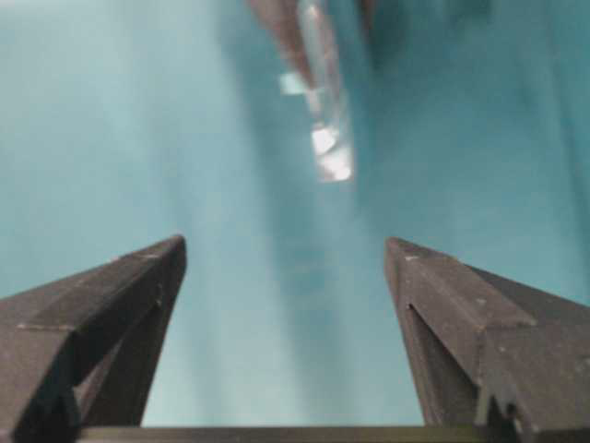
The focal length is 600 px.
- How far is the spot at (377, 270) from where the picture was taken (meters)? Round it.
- roughly 0.37 meters
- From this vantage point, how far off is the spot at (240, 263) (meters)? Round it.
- roughly 0.37 meters
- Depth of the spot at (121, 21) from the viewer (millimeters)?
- roughly 362 millimeters
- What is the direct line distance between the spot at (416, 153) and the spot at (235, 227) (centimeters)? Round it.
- roughly 12 centimeters
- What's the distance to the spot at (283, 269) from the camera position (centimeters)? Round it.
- roughly 37 centimeters
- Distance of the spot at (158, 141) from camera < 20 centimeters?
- no
